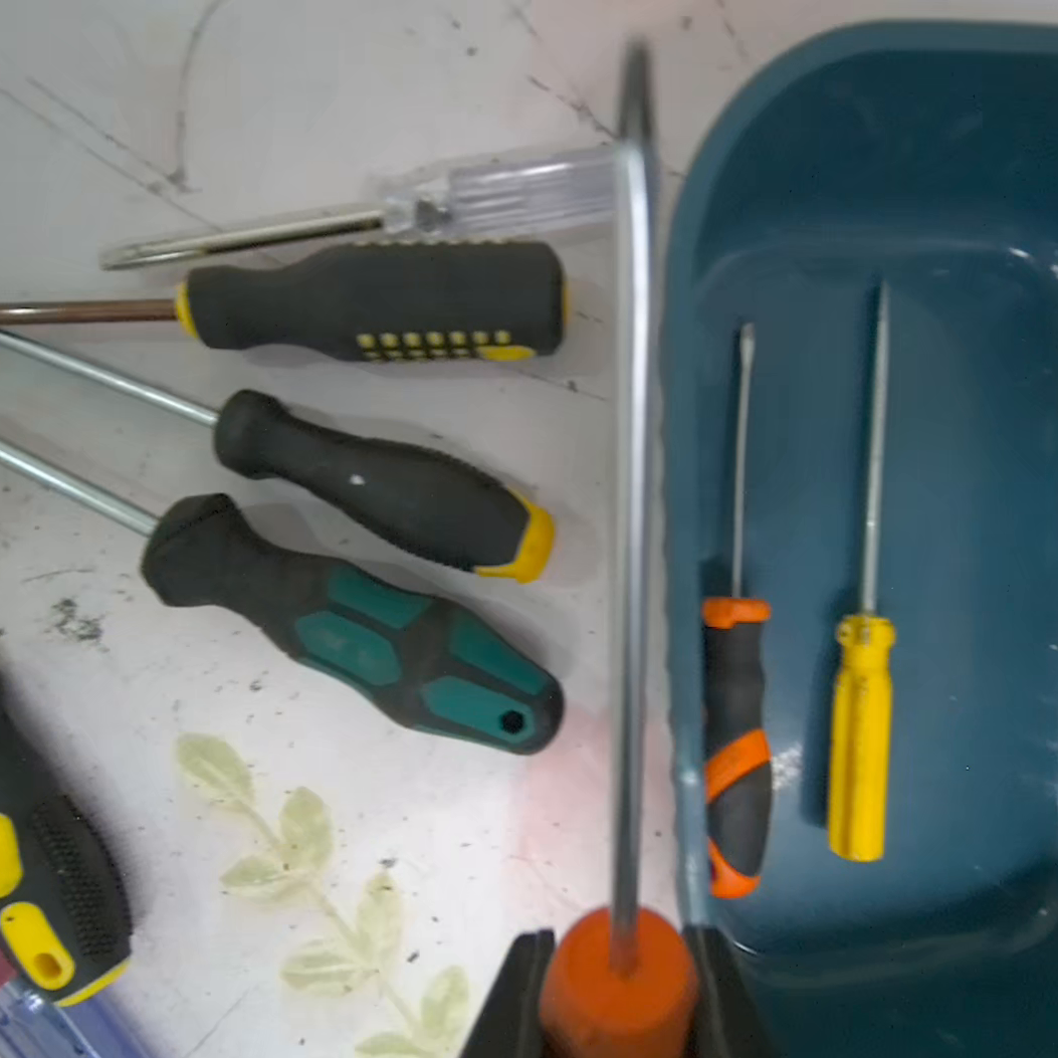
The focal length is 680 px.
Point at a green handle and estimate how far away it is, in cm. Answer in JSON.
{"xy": [397, 642], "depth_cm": 16.6}
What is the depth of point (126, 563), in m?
0.183
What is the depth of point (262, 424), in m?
0.169
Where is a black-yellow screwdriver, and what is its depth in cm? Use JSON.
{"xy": [383, 303], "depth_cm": 16.4}
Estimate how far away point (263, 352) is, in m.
0.183
